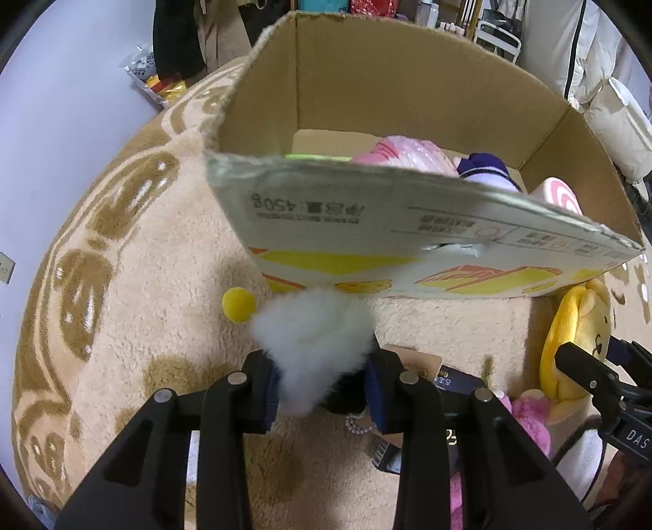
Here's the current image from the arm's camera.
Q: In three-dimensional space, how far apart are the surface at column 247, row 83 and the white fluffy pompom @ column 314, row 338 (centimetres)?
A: roughly 9.1 centimetres
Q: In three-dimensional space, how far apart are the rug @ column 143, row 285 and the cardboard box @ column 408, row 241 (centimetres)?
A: roughly 17.0 centimetres
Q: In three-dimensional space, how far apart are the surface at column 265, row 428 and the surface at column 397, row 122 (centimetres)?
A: roughly 21.8 centimetres
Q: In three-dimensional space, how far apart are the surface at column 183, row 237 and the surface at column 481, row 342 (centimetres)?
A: roughly 21.8 centimetres
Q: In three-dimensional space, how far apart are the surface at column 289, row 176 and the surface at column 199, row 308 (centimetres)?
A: roughly 12.6 centimetres
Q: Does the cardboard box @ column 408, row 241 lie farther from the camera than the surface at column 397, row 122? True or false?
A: false
